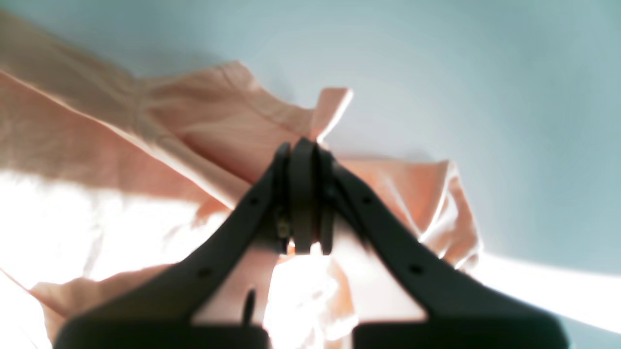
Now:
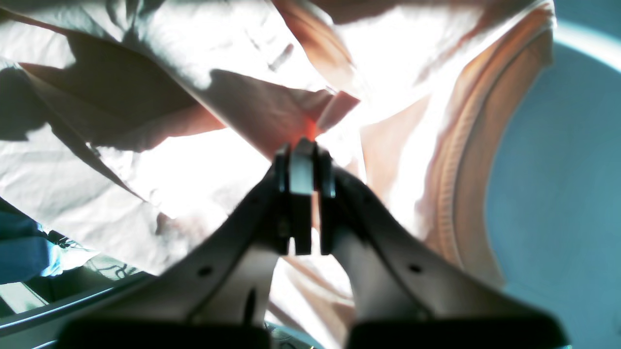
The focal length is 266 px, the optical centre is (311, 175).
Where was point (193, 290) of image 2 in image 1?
on the gripper
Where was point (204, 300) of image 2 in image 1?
on the gripper
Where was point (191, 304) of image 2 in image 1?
on the gripper
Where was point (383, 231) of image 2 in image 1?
on the gripper
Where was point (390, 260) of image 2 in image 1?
on the gripper
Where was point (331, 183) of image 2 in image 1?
on the gripper
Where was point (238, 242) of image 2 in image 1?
on the gripper
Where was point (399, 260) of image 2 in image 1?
on the gripper
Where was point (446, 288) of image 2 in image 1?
on the gripper
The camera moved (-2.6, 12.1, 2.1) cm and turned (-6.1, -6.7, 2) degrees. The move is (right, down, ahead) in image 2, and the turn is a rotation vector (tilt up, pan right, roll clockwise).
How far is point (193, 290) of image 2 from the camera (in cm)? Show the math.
Same point in image 1: it moves with the camera, so can't triangulate
Depth ≈ 5.3 cm
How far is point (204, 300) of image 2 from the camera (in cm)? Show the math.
Same point in image 1: it moves with the camera, so can't triangulate
Depth ≈ 5.0 cm
